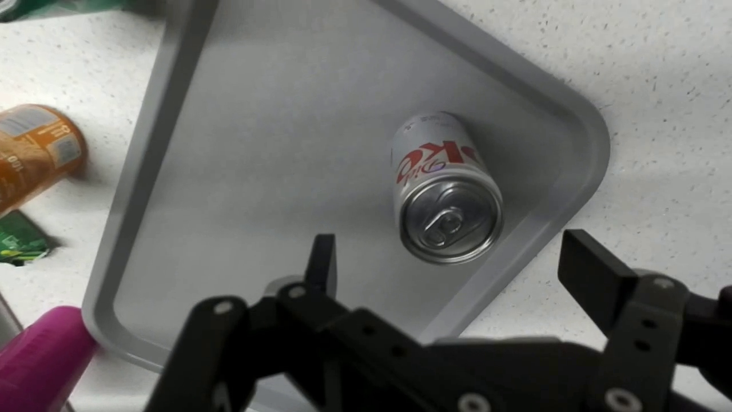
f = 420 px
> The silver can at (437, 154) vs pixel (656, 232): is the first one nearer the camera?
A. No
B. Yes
B
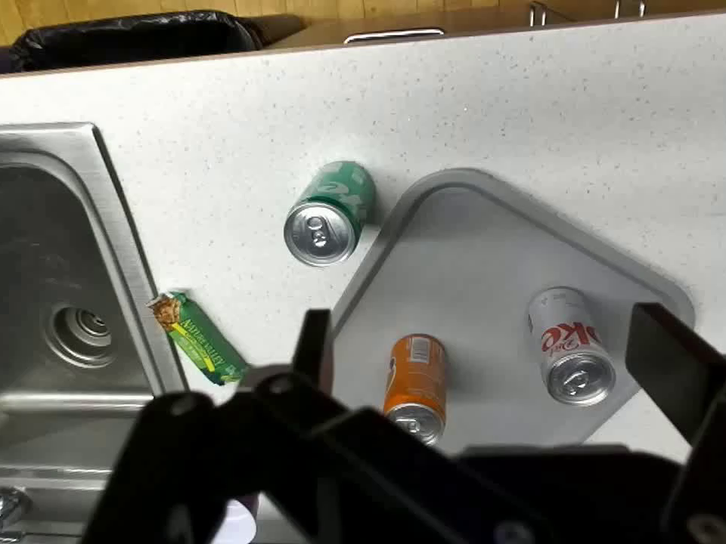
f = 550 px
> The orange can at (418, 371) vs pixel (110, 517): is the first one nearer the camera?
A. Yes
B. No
B
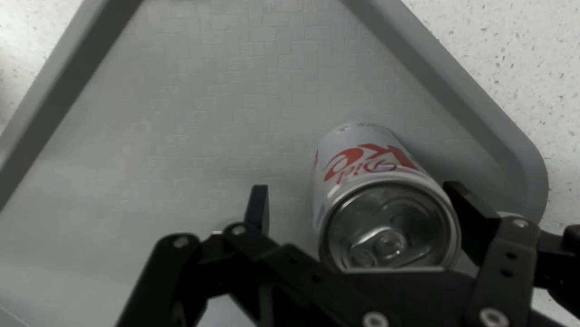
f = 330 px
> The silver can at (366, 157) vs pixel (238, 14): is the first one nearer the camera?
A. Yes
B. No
A
